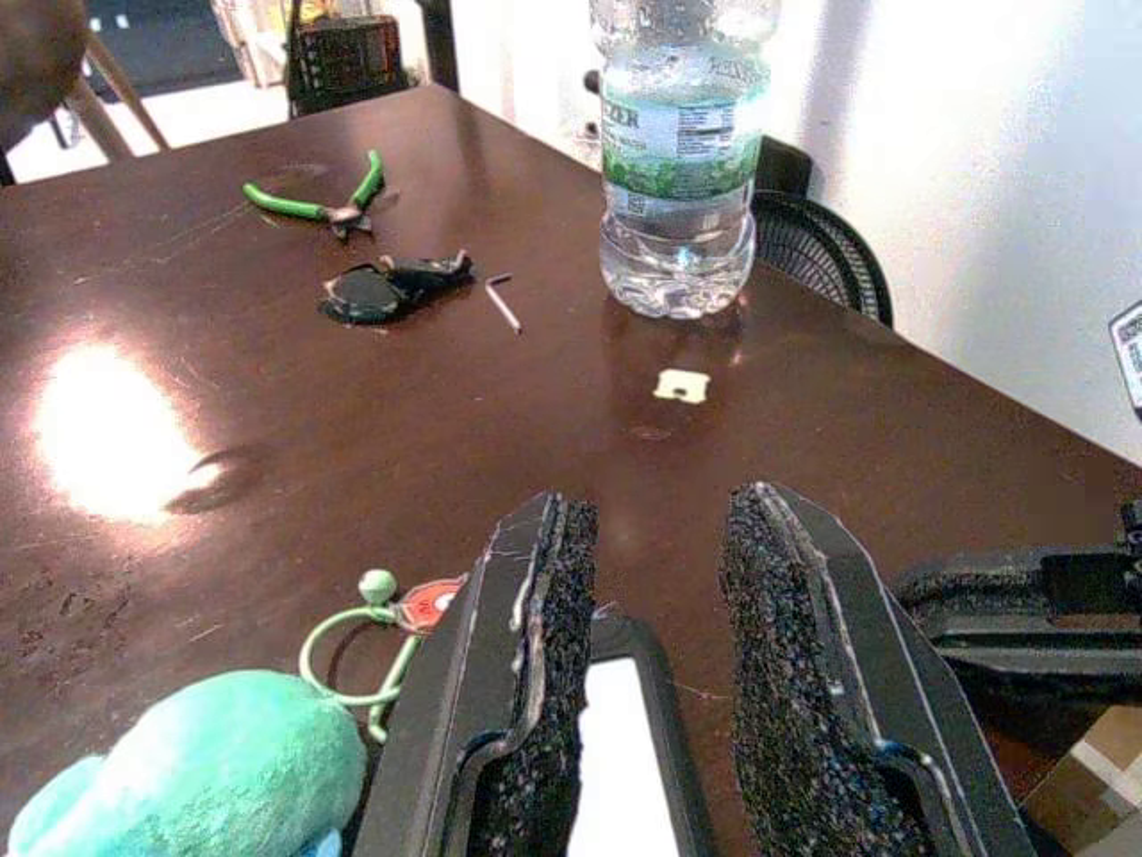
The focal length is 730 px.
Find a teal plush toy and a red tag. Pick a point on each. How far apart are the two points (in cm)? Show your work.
Teal plush toy: at (243, 766), depth ≈ 16.8 cm
Red tag: at (425, 602), depth ≈ 24.8 cm
Difference in the image plane ≈ 3.2 cm
Depth difference = 24.8 - 16.8 = 8.0 cm
Distance = √(difference in the image plane² + depth difference²) = √(3.2² + 8.0²) = 8.6 cm
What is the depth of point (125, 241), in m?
0.44
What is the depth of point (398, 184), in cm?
49.2
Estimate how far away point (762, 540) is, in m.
0.09
